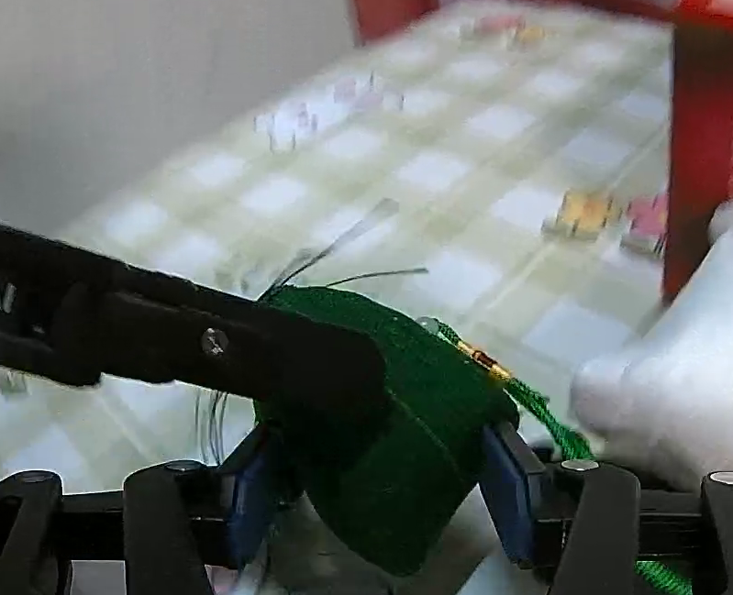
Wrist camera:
measured depth of the surface at [548, 181]: 381 millimeters
measured depth of the surface at [533, 119]: 432 millimeters
measured depth of the surface at [86, 27]: 1070 millimeters
measured depth of the surface at [677, 540]: 83 millimeters
measured depth of the surface at [221, 275]: 385 millimeters
measured depth of the surface at [390, 526]: 131 millimeters
